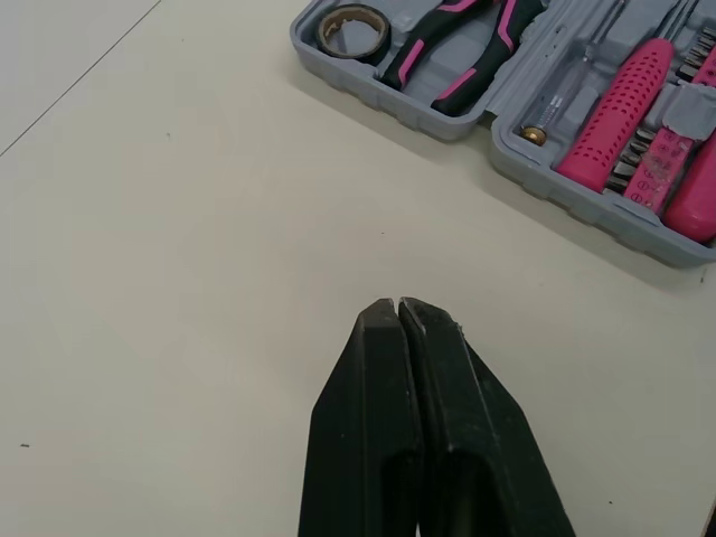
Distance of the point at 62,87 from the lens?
27 cm
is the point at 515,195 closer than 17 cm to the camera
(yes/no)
No
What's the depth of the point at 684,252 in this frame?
19 cm
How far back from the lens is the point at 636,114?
21 cm
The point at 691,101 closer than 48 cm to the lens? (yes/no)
Yes
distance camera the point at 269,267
22 cm
